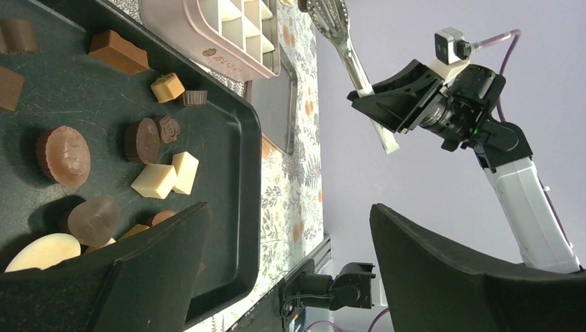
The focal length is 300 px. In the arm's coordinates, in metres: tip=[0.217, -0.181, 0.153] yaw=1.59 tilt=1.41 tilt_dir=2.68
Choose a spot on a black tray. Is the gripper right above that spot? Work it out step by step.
Black tray: pixel (80, 95)
Spot straight below the gripper: (102, 210)
Error right in the image ≈ -0.015 m
Error up in the image ≈ 0.077 m
Image right, in the arm's axes = (cos(yaw), sin(yaw)) = (cos(1.59), sin(1.59)) = (-0.019, 1.000)
Image up, in the arm's axes = (-sin(yaw), cos(yaw)) = (-1.000, -0.019)
Move = error right × image right + error up × image up = -0.015 × (-0.019, 1.000) + 0.077 × (-1.000, -0.019) = (-0.077, -0.016) m
New position = tip + move = (0.217, -0.181) + (-0.077, -0.016) = (0.140, -0.197) m
Distance to move = √((-0.077)² + (-0.016)²) = 0.079 m
Lined up (within 0.02 m)? 0.079 ≥ 0.02, so no
